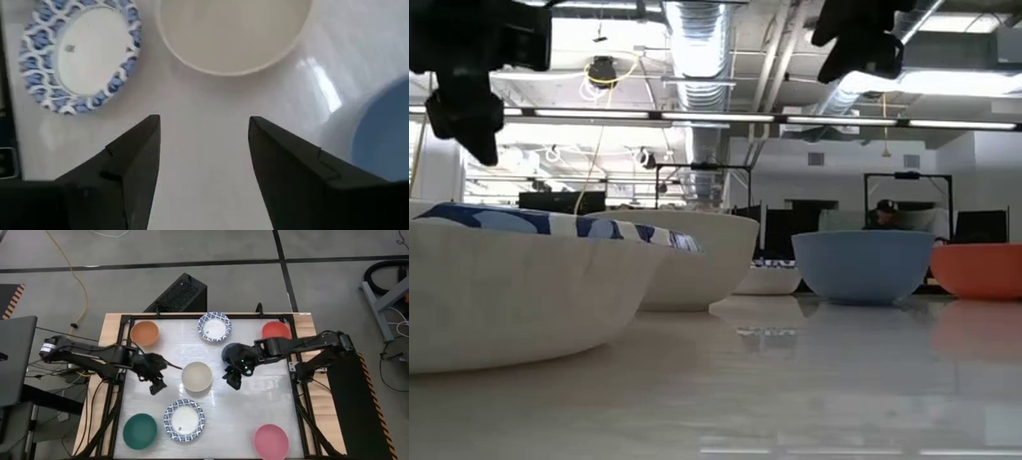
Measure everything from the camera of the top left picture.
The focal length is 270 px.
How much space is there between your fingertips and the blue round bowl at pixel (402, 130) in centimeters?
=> 23.4 centimetres
